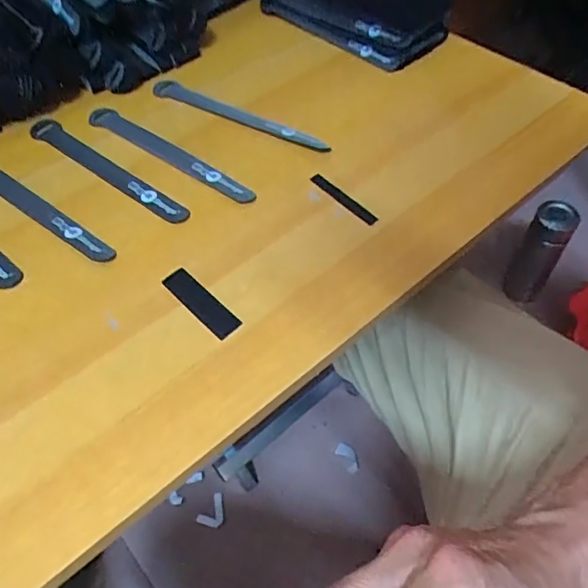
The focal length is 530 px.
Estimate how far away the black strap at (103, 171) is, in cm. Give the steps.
Endpoints: (35, 124), (187, 218)
Actual span ≈ 15.0 cm
Span in the image = √((187 - 35)² + (218 - 124)²) = 179 px
Distance = focal length × actual span / span in the image = 530 × 15.0 / 179 = 44.4 cm
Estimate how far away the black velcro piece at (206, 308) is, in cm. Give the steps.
Endpoints: (170, 274), (232, 332)
Actual span ≈ 5.9 cm
Span in the image = √((232 - 170)² + (332 - 274)²) = 85 px
Distance = focal length × actual span / span in the image = 530 × 5.9 / 85 = 36.8 cm
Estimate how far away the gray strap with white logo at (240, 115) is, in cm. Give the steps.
Endpoints: (154, 85), (329, 146)
Actual span ≈ 16.5 cm
Span in the image = √((329 - 154)² + (146 - 85)²) = 185 px
Distance = focal length × actual span / span in the image = 530 × 16.5 / 185 = 47.3 cm
